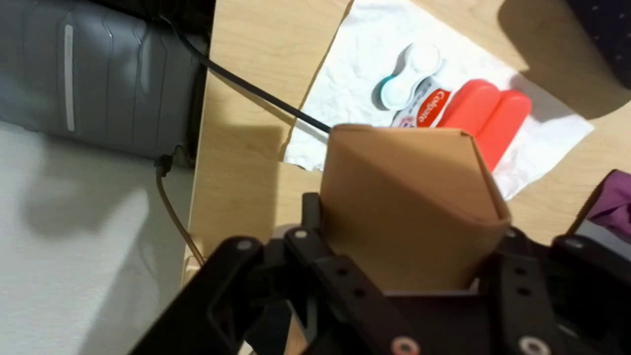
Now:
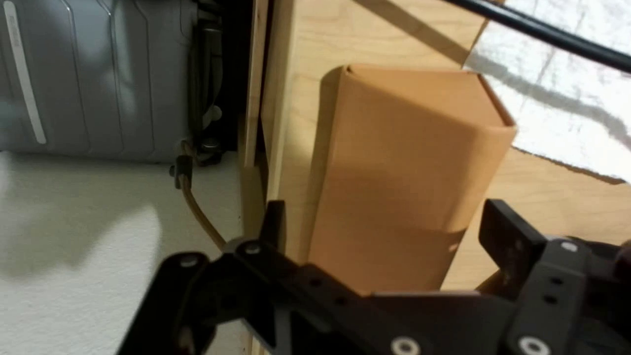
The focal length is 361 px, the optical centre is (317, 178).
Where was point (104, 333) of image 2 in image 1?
[91, 279]
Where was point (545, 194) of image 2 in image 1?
hidden
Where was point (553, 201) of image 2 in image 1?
hidden
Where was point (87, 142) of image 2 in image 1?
[105, 134]
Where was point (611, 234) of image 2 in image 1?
hidden
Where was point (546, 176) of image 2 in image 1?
hidden
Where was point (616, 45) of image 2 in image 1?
hidden
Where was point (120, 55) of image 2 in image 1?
[142, 73]
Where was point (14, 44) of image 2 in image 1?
[65, 55]
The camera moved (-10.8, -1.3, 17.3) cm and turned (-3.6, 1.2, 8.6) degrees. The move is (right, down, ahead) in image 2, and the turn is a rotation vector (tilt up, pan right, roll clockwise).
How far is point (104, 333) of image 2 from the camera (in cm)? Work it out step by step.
In image 1: (91, 279)
Lens distortion: small
Without the rotation = (91, 279) rotated by (3.6, -1.2, -8.6) degrees = (101, 289)
Parallax in y = 289 - 333 = -44 px
Pixels from centre = 289 - 178 = 111 px
Depth = (focal length · move down - pixels from centre · move ahead) / parallax = (361 · (-1.3) - 111 · 17.3) / (-44) = (-469.3 - 1920.3) / (-44) = -2389.6 / (-44) = 54.3 cm
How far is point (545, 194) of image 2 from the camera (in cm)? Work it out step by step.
In image 1: hidden, so can't triangulate
Depth ≈ 23.1 cm
